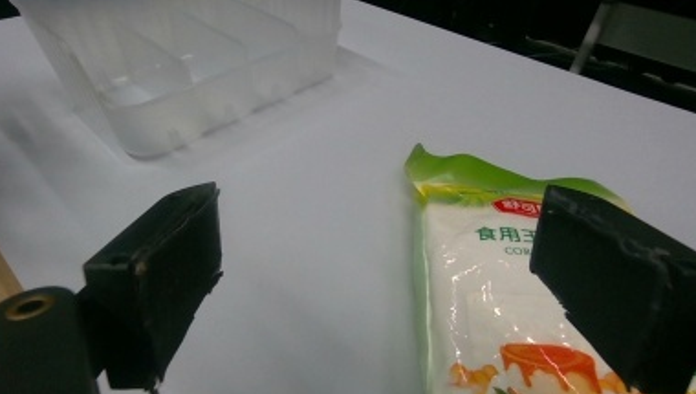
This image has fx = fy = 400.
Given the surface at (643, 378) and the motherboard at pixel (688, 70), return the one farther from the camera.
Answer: I can't tell, because I don't see any motherboard.
